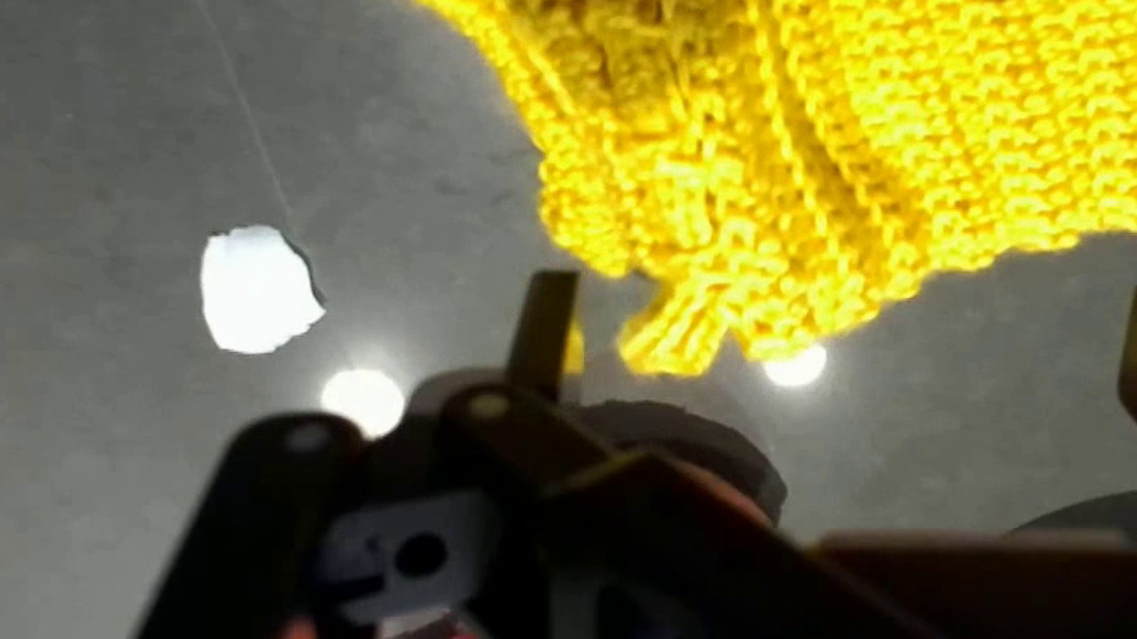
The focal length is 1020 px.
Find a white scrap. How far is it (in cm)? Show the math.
Pixel: (261, 308)
Edges: (203, 308), (307, 268)
Size in the image = √((307 − 203)² + (308 − 268)²) = 111 px
Physical size ≈ 3.5 cm
Depth = focal length × physical size / size in the image = 1020 × 3.5 / 111 = 32.2 cm
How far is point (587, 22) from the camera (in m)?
0.219
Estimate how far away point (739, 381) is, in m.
0.320
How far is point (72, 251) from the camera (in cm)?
29.3
